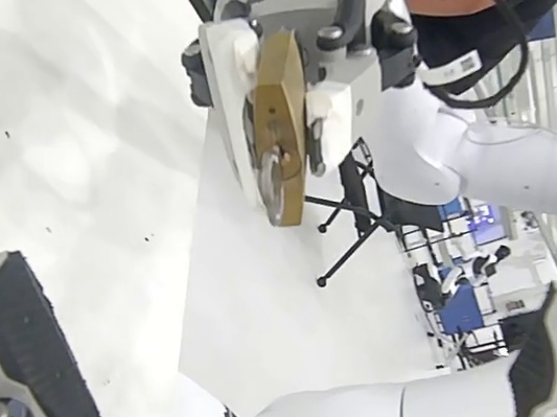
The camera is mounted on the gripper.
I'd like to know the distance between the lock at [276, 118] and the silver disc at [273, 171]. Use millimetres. 15 millimetres
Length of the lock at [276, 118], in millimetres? 54 millimetres
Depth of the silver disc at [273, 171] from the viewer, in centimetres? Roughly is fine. 14 centimetres
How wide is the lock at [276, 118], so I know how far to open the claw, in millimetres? 14 millimetres
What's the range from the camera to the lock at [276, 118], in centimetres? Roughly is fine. 13 centimetres
